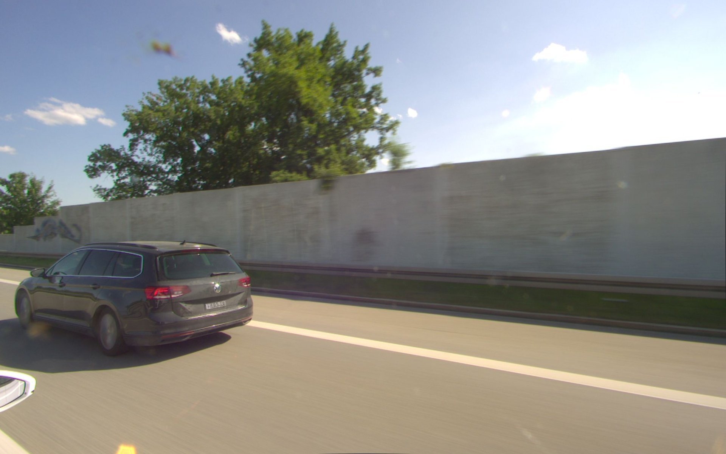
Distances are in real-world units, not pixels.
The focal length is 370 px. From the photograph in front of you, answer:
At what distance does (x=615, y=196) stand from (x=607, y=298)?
2.36m

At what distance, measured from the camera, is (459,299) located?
785cm

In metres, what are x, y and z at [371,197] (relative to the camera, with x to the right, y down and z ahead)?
(0.25, -1.05, 11.27)

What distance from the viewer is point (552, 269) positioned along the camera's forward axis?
347 inches

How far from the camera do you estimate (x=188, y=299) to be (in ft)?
12.8

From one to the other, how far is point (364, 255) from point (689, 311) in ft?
24.8

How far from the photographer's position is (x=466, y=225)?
981cm

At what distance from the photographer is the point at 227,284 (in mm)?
3804

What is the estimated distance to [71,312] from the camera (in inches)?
211

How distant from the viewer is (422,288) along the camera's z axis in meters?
8.93

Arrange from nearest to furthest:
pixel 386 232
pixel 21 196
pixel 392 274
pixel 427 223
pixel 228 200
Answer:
pixel 392 274 → pixel 427 223 → pixel 386 232 → pixel 228 200 → pixel 21 196

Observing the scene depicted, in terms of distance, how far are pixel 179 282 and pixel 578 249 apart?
327 inches

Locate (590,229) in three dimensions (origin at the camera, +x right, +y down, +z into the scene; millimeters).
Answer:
(5149, -94, 8423)

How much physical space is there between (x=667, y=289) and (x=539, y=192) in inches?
134

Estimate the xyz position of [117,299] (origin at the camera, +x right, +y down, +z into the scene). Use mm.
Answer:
(-3070, 787, 4635)

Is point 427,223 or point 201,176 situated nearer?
point 427,223

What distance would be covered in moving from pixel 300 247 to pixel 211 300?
9009mm

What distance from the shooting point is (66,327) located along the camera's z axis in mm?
5345

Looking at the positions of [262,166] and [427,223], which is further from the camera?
[262,166]

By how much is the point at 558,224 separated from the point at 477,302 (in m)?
3.01

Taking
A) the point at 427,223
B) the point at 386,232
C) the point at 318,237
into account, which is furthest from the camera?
the point at 318,237

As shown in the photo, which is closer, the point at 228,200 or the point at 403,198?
the point at 403,198

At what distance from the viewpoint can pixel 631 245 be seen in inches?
317
